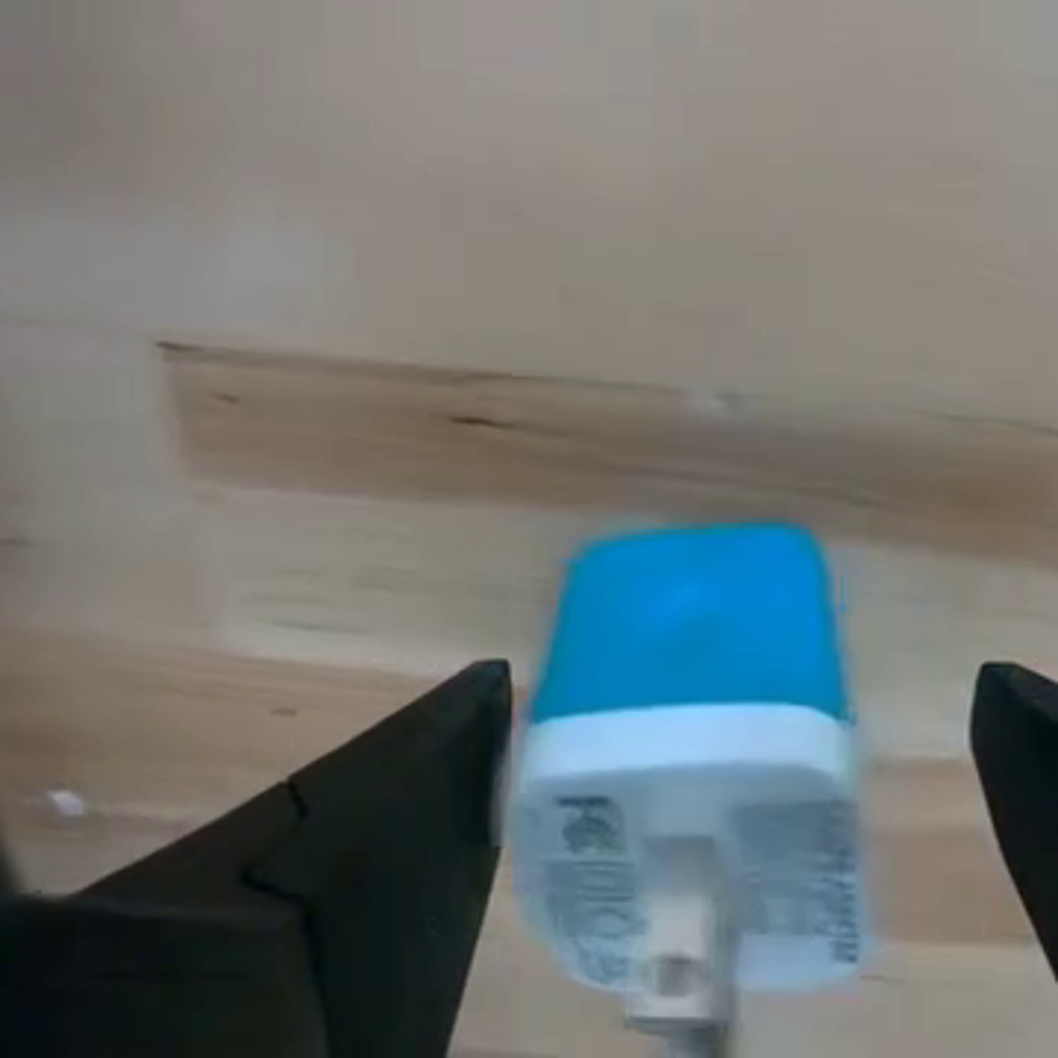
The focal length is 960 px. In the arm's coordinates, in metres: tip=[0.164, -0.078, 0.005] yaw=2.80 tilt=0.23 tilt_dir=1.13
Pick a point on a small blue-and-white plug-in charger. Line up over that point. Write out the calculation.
Small blue-and-white plug-in charger: at (686, 765)
Going straight down, the gripper lands at: (749, 704)
Offset right in the image ≈ -0.008 m
Offset up in the image ≈ 0.015 m (as if seen from straight overhead; perspective puts the point's pixel below the landing spot)
Image right, in the arm's axes = (cos(yaw), sin(yaw)) = (cos(2.80), sin(2.80)) = (-0.942, 0.335)
Image up, in the arm's axes = (-sin(yaw), cos(yaw)) = (-0.335, -0.942)
Move = offset right × image right + offset up × image up = -0.008 × (-0.942, 0.335) + 0.015 × (-0.335, -0.942) = (0.003, -0.017) m
New position = tip + move = (0.164, -0.078) + (0.003, -0.017) = (0.167, -0.095) m
Distance to move = √(0.003² + (-0.017)²) = 0.017 m
Lined up to begin with (within 0.02 m)? 0.017 < 0.02, so yes
